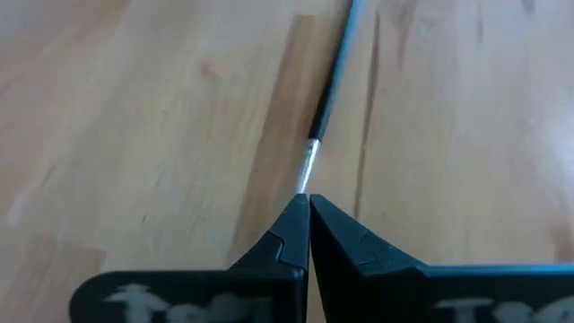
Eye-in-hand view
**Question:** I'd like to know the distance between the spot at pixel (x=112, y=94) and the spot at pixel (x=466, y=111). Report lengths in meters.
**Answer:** 0.166 meters

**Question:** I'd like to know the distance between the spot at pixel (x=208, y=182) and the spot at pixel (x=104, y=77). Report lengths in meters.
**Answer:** 0.074 meters

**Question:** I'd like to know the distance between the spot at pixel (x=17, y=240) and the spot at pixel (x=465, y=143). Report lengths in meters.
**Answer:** 0.189 meters

